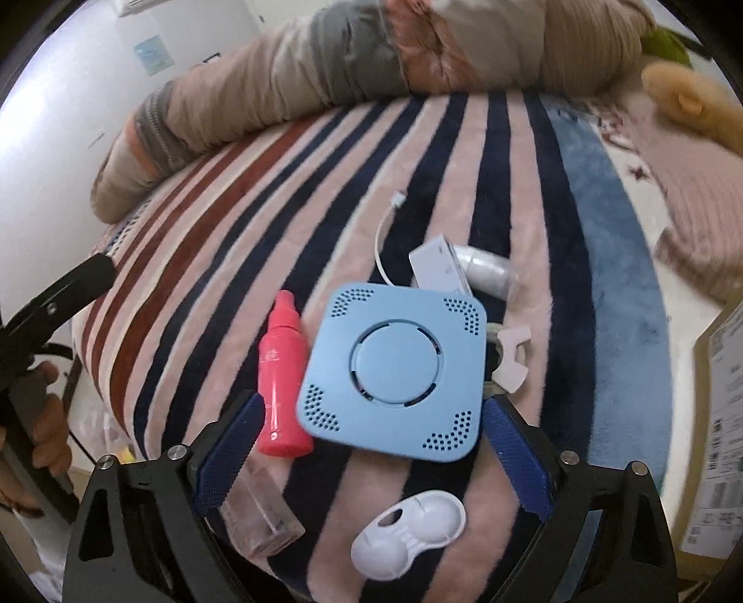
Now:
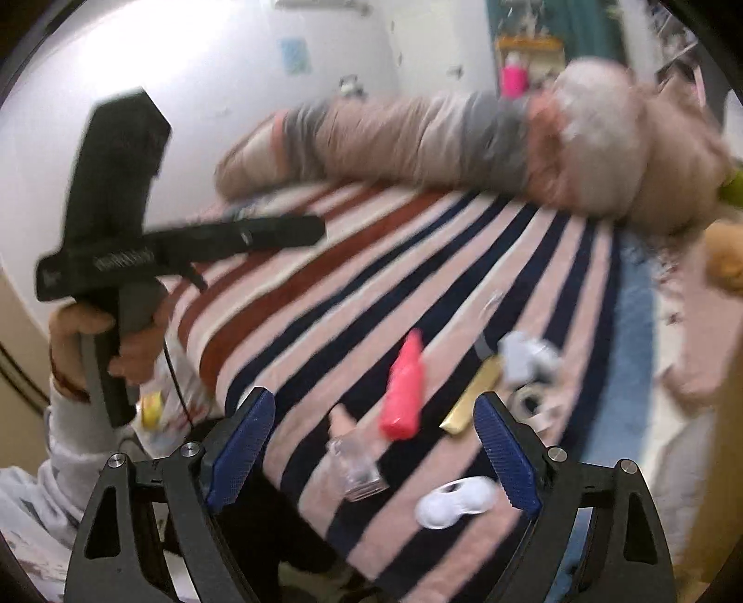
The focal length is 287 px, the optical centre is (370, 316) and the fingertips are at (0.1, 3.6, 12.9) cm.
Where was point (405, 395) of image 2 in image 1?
[280, 390]
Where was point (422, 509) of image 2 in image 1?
[363, 554]
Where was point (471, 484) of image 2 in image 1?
[421, 505]
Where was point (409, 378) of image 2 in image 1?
[280, 361]
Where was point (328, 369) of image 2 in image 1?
[203, 378]
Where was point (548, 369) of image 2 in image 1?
[494, 276]
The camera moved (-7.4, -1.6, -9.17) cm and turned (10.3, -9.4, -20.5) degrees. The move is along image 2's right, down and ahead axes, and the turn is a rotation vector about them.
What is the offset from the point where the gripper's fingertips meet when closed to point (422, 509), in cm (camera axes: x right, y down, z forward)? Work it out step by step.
Match in image 1: (363, 554)
Lens distortion: too large to triangulate
Depth ≈ 17.6 cm
Right of the camera ≈ 3.9 cm
Down from the camera ≈ 14.5 cm
Offset = (right, down, depth) - fingertips = (3.9, 14.5, 17.6) - (0.1, 3.6, 12.9) = (3.8, 10.9, 4.7) cm
If I closed now, would that point be between the fingertips? no
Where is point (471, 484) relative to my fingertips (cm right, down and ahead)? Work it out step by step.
Match in image 1: (421, 505)
Lens distortion: large, but it has little effect on this depth
Without the rotation = (421, 505) rotated by (-10.3, 9.4, 20.5) degrees = (388, 612)
Shift in y = 612 - 484 = 128 px
Pixels from centre = 612 - 316 = 296 px
Depth = (focal length · move down - pixels from centre · move ahead) / shift = (287 · (-1.6) - 296 · (-9.17)) / 128 = (-459.2 - (-2714.32)) / 128 = 2255.12 / 128 = 17.6 cm
Right of the camera ≈ 7.4 cm
Down from the camera ≈ 12.4 cm
Offset = (right, down, depth) - fingertips = (7.4, 12.4, 17.6) - (0.1, 3.6, 12.9) = (7.3, 8.8, 4.7) cm
If I closed now, would that point be between the fingertips? no
